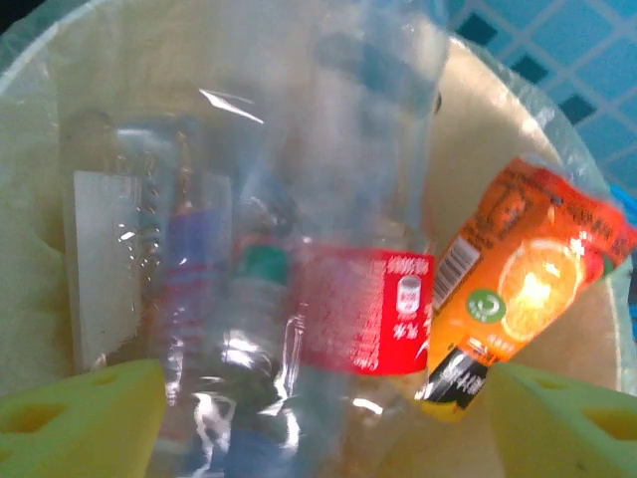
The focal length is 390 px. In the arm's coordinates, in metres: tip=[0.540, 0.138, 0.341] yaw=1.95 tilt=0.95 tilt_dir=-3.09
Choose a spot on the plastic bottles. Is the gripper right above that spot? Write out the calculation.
Plastic bottles: at (363, 309)
Going straight down, the gripper lands at: (279, 386)
Error right in the image ≈ 0.028 m
Error up in the image ≈ 0.025 m
Image right, in the arm's axes = (cos(yaw), sin(yaw)) = (cos(1.95), sin(1.95)) = (-0.370, 0.929)
Image up, in the arm's axes = (-sin(yaw), cos(yaw)) = (-0.929, -0.370)
Move = error right × image right + error up × image up = 0.028 × (-0.370, 0.929) + 0.025 × (-0.929, -0.370) = (-0.034, 0.017) m
Target = tip + move = (0.540, 0.138) + (-0.034, 0.017) = (0.506, 0.155) m
Length of the move = √((-0.034)² + 0.017²) = 0.038 m
Lined up (within 0.02 m)? 0.038 ≥ 0.02, so no
